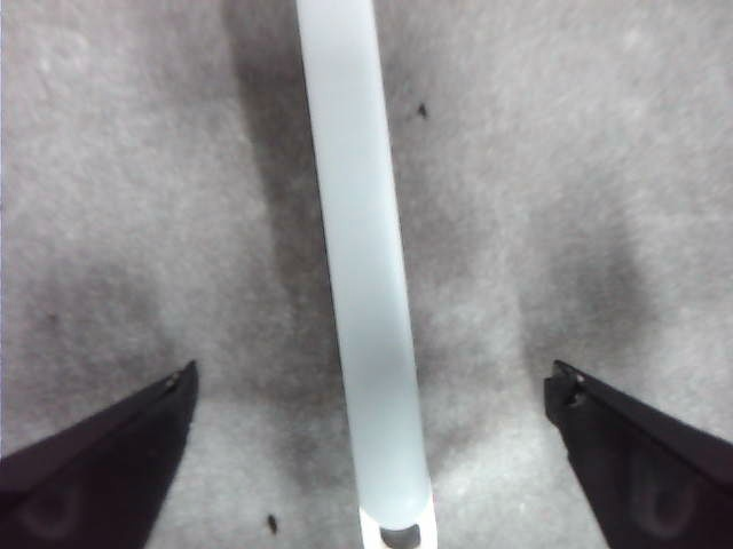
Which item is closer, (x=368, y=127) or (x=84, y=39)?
(x=368, y=127)

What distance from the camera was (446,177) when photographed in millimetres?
150

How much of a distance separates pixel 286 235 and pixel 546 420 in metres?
0.089

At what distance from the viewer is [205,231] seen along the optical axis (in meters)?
0.143

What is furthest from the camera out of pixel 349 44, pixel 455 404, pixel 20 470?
pixel 455 404

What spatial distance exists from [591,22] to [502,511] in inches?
5.76

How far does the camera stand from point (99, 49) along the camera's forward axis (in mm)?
146

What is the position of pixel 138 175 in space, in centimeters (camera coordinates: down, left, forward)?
(-2.7, 6.5, 14.3)

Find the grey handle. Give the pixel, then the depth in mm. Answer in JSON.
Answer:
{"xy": [361, 286], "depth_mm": 123}

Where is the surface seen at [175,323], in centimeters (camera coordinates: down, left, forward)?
(1.3, 5.4, 14.0)

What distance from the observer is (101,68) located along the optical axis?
0.478 feet

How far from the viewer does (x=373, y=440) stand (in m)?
0.124

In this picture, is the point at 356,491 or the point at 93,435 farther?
the point at 356,491

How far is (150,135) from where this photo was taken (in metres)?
0.145

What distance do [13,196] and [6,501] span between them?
0.098 metres

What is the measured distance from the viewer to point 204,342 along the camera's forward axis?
0.140 m

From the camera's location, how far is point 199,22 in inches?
5.88

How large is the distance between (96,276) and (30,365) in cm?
2.8
